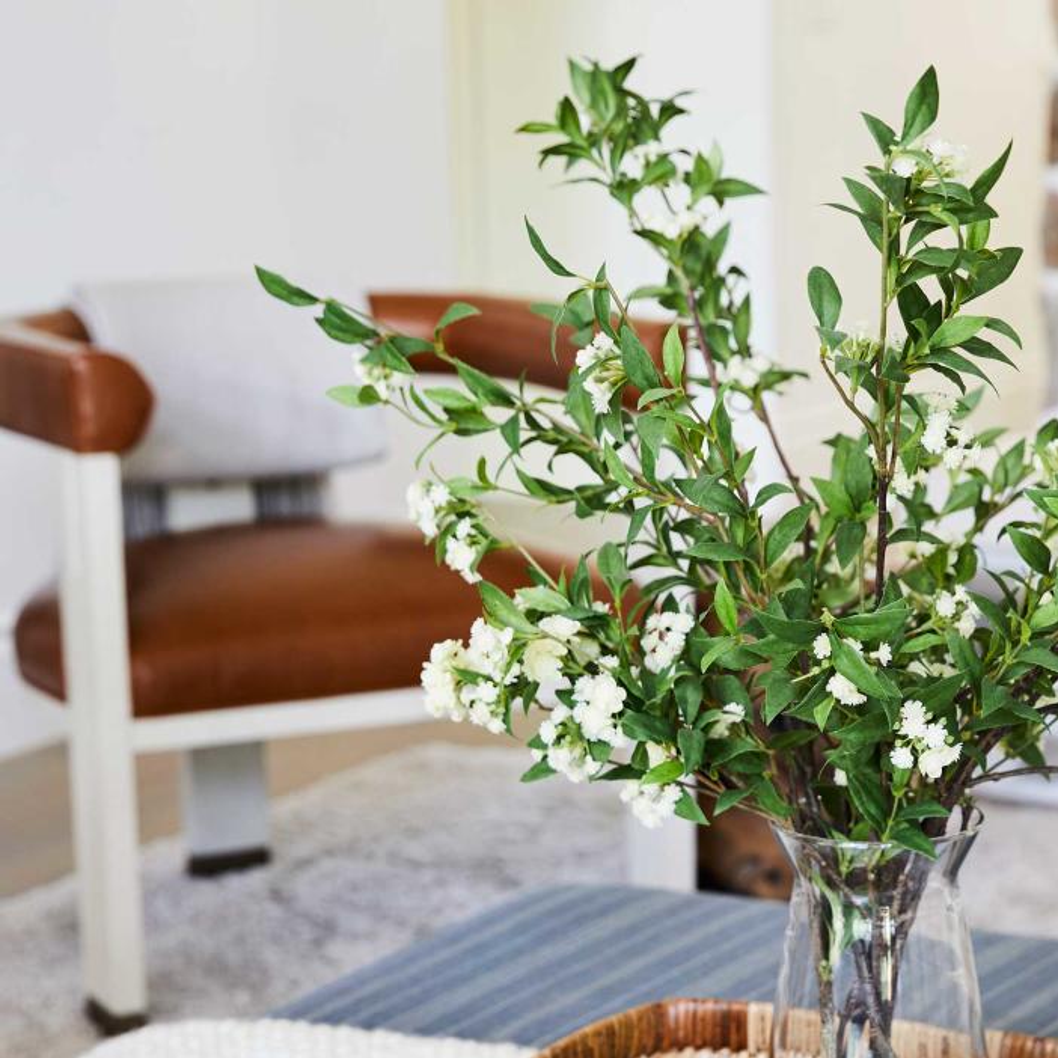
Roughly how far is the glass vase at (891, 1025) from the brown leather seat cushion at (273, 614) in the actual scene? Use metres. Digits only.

1.75

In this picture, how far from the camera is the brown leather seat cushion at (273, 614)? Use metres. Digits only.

3.08

